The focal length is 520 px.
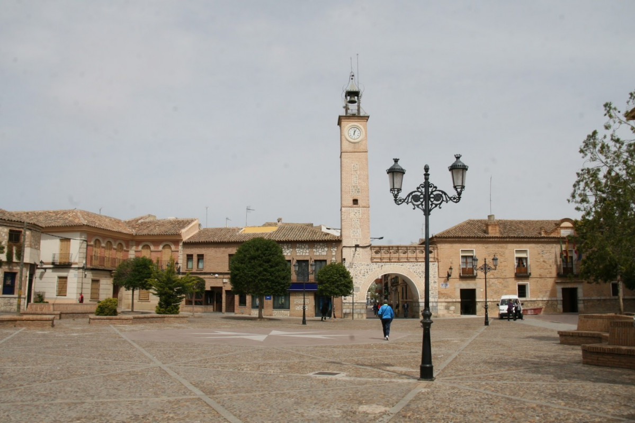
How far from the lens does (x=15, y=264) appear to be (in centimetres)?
3338

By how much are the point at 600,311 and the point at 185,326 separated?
31.7m

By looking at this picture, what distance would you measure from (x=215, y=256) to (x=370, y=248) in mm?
12184

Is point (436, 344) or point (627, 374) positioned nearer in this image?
point (627, 374)

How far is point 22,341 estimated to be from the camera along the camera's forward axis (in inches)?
596

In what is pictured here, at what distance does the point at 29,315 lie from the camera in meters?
21.1

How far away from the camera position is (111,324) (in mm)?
23344

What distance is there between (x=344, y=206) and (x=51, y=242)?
71.3 ft

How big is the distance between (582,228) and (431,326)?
8201 millimetres

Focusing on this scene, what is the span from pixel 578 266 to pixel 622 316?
2709cm

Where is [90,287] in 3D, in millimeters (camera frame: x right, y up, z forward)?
(-16600, -5585, 38375)

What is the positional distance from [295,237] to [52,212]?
1930 cm

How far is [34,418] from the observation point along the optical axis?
20.8ft

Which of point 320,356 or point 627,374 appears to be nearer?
point 627,374

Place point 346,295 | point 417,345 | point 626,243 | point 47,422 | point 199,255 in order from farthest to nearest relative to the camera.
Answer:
point 199,255, point 346,295, point 417,345, point 626,243, point 47,422

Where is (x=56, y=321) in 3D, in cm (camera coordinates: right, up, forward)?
(-1223, -514, 2455)

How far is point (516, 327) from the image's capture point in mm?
24906

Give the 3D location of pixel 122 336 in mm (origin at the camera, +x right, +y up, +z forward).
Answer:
(-6468, -4166, 17391)

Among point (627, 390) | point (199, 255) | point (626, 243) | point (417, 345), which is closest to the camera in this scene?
point (627, 390)

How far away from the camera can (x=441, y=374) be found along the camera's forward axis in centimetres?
993

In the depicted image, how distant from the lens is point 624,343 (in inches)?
423

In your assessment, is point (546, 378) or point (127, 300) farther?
point (127, 300)

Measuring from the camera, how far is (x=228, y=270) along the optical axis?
133 ft
